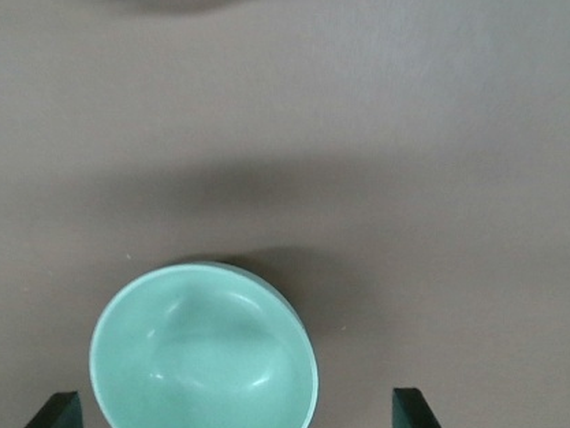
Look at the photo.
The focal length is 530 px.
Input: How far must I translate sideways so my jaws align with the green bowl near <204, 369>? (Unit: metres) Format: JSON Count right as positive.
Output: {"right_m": -0.033}
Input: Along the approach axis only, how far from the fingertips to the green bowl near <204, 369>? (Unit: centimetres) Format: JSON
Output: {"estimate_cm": 18.0}
